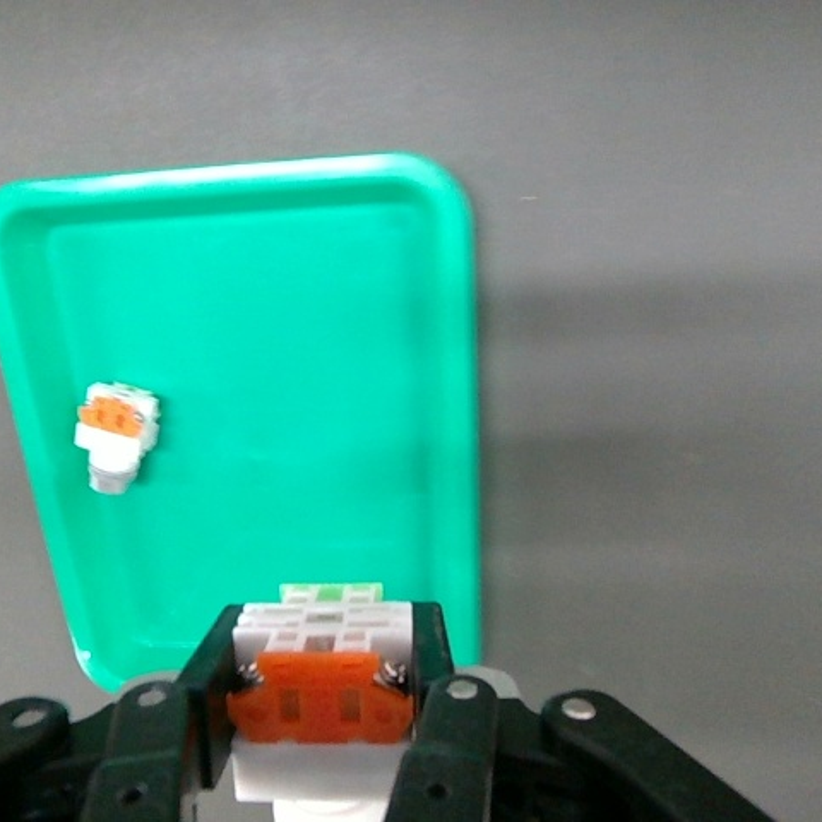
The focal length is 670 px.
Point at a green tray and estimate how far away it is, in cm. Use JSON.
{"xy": [290, 300], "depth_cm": 37.3}
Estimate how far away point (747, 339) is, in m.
0.36
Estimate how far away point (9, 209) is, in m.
0.35
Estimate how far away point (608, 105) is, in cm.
32.7
